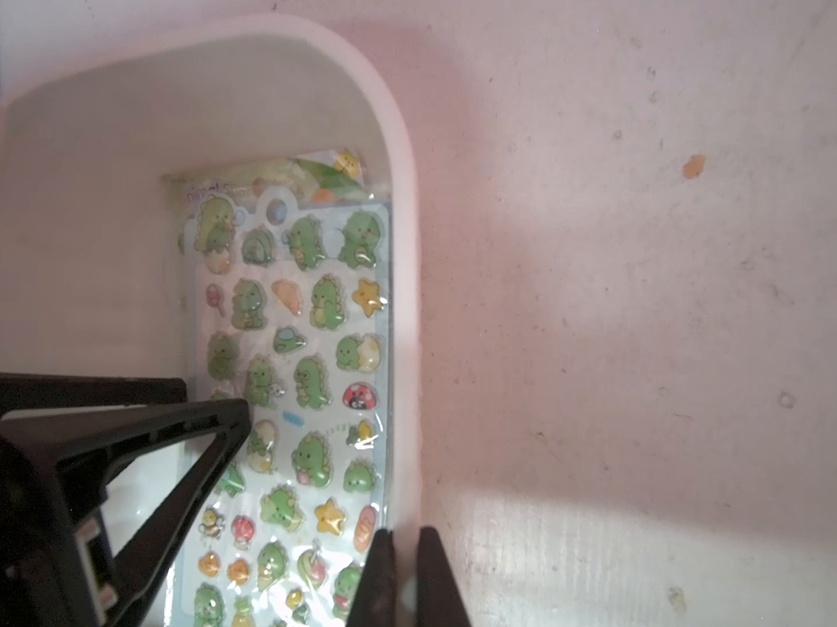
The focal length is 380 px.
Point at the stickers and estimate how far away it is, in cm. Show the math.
Location: (300, 376)
Edge pixels: (308, 356), (315, 409)
Apparent span = sqrt((315 - 308)^2 + (409 - 356)^2) = 53 px
Real span ≈ 2.1 cm
Distance = focal length * real span / apparent span = 380 * 2.1 / 53 = 15.1 cm
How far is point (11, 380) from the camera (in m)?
0.127
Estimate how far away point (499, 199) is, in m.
0.149
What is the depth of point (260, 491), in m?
0.168
